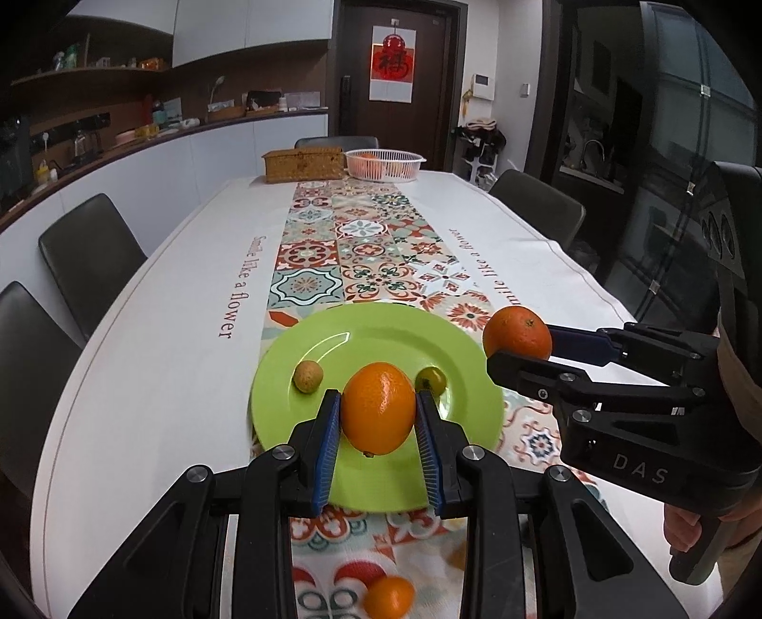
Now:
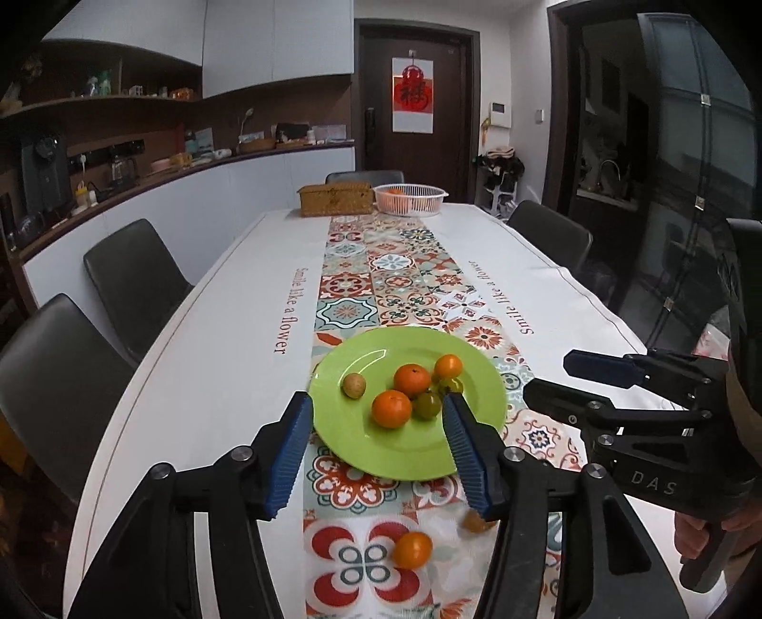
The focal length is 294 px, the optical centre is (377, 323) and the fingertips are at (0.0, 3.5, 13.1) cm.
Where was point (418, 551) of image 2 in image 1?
[398, 601]
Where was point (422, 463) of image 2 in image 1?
[400, 484]
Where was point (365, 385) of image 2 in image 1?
[321, 376]
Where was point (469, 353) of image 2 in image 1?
[454, 337]
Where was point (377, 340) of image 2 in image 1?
[340, 319]
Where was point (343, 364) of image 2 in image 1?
[297, 350]
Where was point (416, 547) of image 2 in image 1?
[395, 596]
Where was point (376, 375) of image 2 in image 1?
[337, 364]
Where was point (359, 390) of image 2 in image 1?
[312, 381]
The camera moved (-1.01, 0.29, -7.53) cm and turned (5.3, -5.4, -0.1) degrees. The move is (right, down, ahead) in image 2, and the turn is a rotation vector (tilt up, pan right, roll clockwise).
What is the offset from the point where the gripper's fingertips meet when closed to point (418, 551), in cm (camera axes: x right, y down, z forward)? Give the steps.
In image 1: (398, 601)
Lens distortion: too large to triangulate
Depth ~ 17.0 cm
Right of the camera ~ 3.1 cm
Down from the camera ~ 17.2 cm
From the fingertips = (right, down, depth) - fingertips = (3.1, 17.2, 17.0) - (0.0, 3.5, 13.1) = (3.1, 13.7, 3.9) cm
Between the fingers? no
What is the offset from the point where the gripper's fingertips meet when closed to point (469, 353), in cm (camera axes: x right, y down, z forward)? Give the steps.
In image 1: (454, 337)
Lens distortion: too large to triangulate
Depth ~ 36.1 cm
Right of the camera ~ 11.8 cm
Down from the camera ~ 3.8 cm
From the fingertips = (right, down, depth) - fingertips = (11.8, 3.8, 36.1) - (0.0, 3.5, 13.1) = (11.8, 0.3, 23.0) cm
Between the fingers? no
